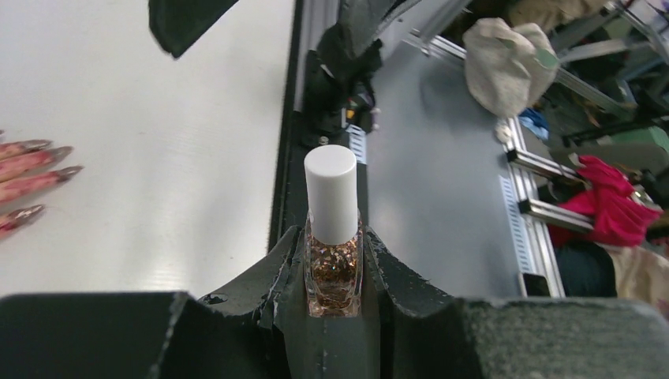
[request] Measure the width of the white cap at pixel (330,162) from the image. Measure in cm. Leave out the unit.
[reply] 1.5
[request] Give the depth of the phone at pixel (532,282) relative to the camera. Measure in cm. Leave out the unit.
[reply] 63.1
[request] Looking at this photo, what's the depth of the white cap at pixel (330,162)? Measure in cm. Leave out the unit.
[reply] 10.2
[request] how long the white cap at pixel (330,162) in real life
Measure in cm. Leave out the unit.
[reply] 3.3
